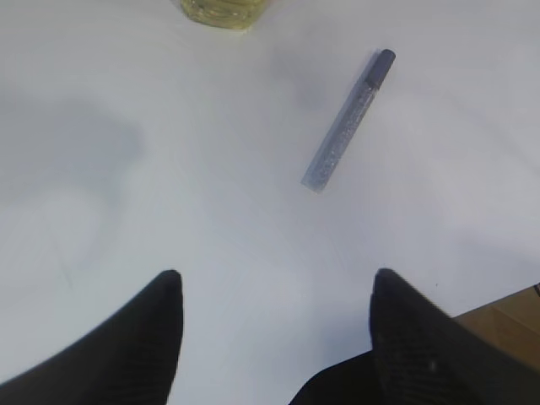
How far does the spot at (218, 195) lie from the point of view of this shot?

It's 12.6 in away.

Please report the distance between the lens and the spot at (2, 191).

Maybe 11.3 in.

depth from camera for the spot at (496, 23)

About 14.8 in.

